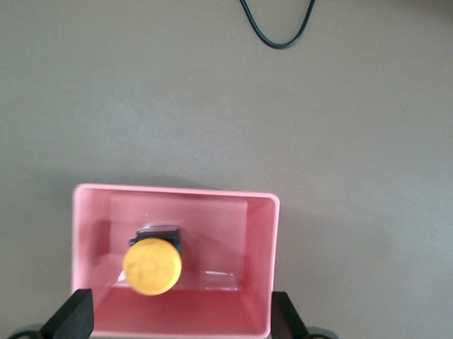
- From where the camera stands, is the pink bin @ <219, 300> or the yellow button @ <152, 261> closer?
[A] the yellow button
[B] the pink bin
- A
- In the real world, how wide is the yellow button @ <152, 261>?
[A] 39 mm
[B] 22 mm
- A
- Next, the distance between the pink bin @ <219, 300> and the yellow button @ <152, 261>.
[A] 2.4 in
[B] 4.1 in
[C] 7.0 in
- B
